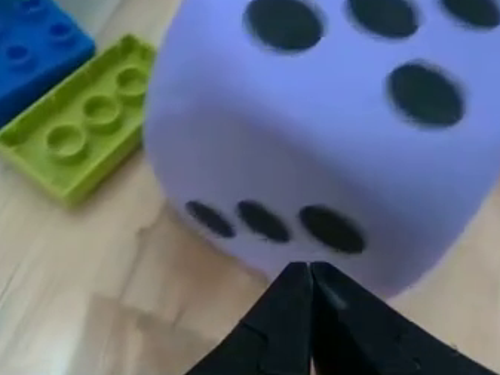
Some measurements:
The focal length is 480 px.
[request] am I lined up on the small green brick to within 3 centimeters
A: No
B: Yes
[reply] A
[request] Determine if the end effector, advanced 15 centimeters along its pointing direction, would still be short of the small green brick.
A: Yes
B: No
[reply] B
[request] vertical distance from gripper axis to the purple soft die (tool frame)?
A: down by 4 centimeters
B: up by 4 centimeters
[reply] B
